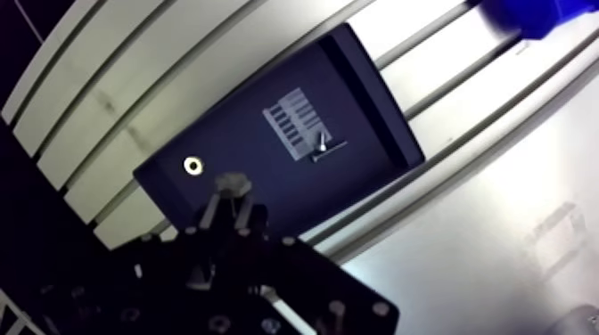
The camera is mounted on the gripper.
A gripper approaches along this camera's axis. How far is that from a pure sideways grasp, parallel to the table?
72°
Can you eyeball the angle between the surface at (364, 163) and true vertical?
89°
